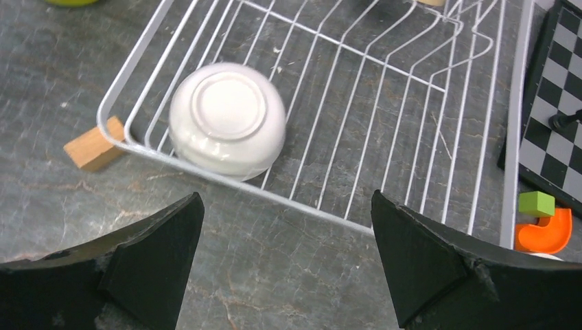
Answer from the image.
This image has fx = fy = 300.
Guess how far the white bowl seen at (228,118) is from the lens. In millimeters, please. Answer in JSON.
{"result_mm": 237}
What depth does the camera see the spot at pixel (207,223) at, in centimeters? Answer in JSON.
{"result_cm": 28.9}
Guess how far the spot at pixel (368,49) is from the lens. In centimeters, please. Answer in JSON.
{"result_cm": 37.8}
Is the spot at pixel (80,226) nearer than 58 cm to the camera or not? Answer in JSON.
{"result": true}
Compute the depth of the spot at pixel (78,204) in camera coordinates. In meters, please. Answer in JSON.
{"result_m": 0.269}
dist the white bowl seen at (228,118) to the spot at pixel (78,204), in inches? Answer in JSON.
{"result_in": 6.5}
